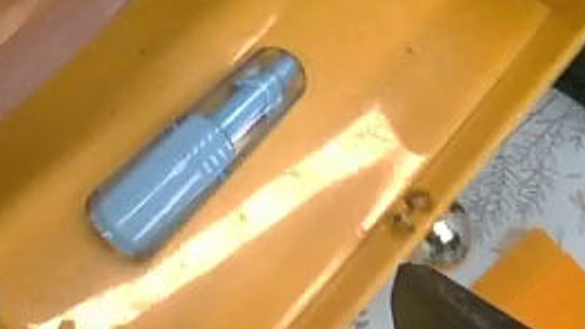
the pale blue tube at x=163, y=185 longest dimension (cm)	8.4
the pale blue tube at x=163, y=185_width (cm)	2.2
